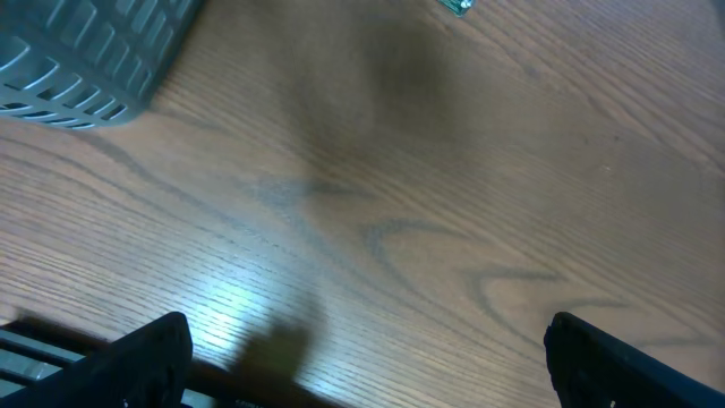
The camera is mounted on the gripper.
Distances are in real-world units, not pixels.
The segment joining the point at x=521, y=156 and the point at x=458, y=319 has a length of 17.7 cm.
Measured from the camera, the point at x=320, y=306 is 33.1 cm away.
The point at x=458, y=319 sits 35.8 cm from the camera.
